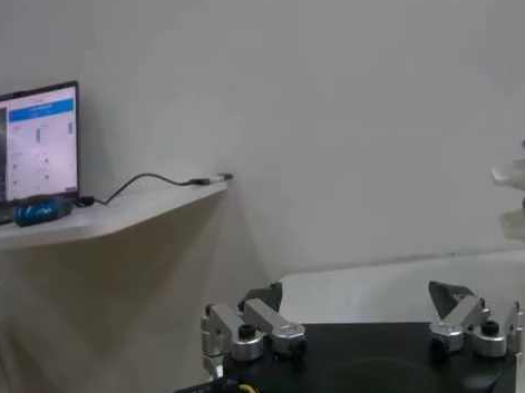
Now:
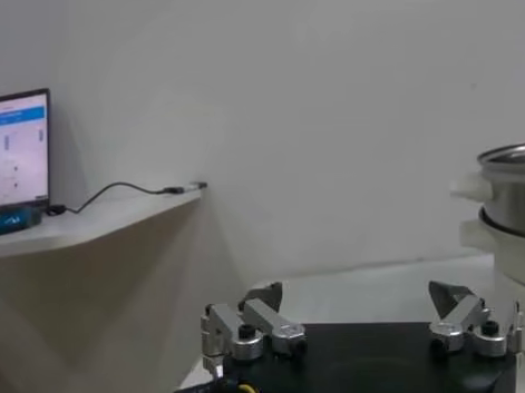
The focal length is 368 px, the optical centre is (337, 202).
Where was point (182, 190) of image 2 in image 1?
[208, 182]
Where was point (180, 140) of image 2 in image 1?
[205, 131]
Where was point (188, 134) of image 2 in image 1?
[214, 124]
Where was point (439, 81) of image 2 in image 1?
[474, 66]
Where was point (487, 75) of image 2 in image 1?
out of view
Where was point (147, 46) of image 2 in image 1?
[173, 36]
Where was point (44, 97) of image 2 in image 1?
[73, 89]
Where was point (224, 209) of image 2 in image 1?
[250, 201]
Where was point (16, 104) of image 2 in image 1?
[47, 96]
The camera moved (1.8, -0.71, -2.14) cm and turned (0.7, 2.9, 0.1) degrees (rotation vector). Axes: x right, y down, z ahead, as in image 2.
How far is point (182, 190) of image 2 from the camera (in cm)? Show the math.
Match in image 1: (208, 182)
Lens distortion: small
With the camera's turn undone = (208, 182) rotated by (-0.7, -2.9, -0.1) degrees = (187, 186)
Parallax in x = 187 - 182 = 5 px, too small to triangulate
Estimated depth ≈ 69.8 cm
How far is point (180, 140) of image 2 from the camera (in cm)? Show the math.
Match in image 1: (205, 131)
Lens distortion: small
With the camera's turn undone = (205, 131) rotated by (-0.7, -2.9, -0.1) degrees = (184, 135)
Parallax in y = 135 - 140 = -5 px, too small to triangulate
Estimated depth ≈ 74.7 cm
